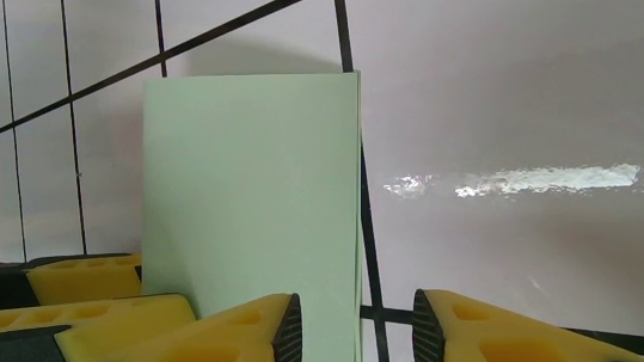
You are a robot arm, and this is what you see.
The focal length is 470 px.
How far in the gripper's pointing direction does the pale green paper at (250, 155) lie beyond the fingertips, in cm?
Answer:
Around 6.9 cm to go.
Does reaching the pale green paper mean moving the hand left or right?
Answer:
The pale green paper? left.
